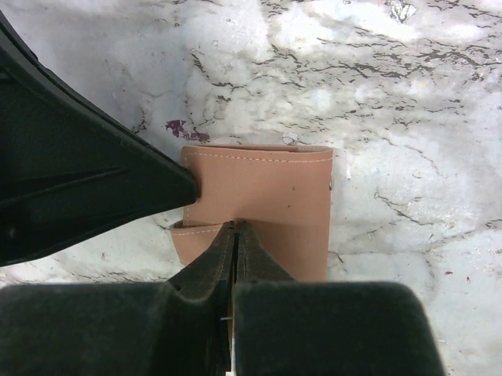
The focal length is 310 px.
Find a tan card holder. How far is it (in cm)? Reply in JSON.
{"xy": [271, 187], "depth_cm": 13.9}
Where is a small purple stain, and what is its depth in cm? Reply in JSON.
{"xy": [175, 125], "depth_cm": 16.3}
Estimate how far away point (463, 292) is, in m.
0.15
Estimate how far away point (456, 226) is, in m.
0.14
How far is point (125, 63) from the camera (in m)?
0.16
